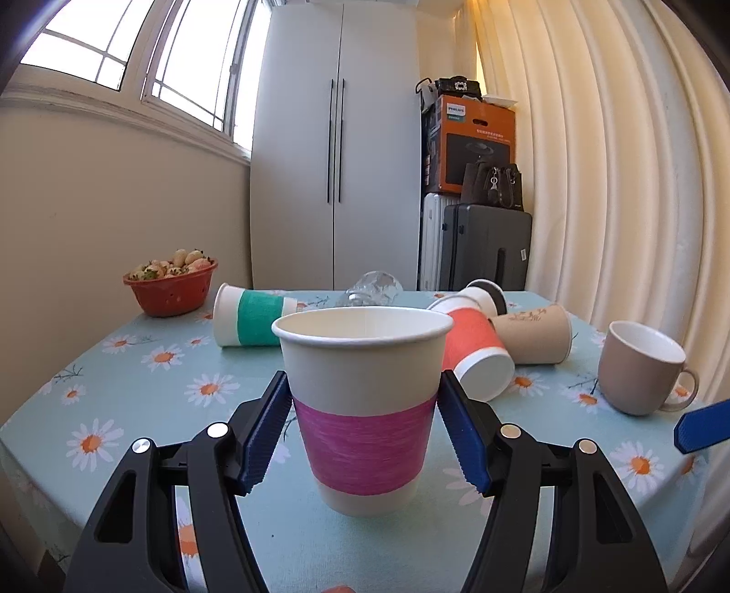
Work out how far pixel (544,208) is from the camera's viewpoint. Looks like 39.3 inches.
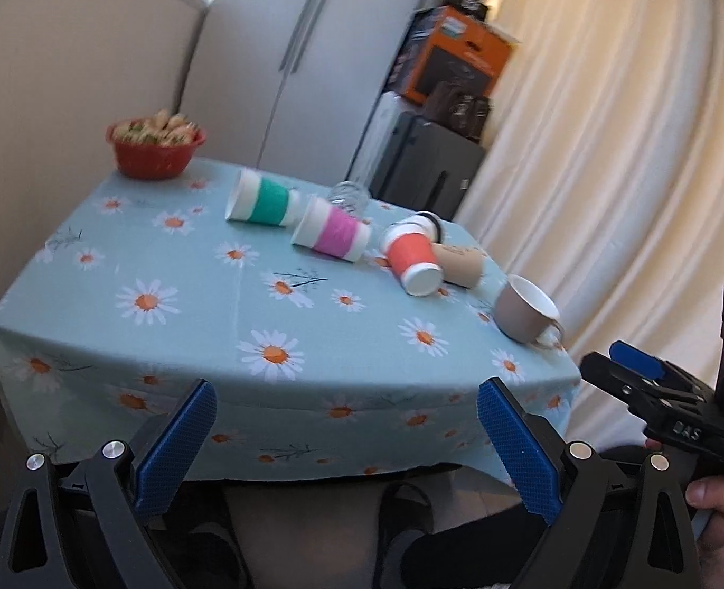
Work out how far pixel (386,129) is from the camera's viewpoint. Looks like 57.1 inches.
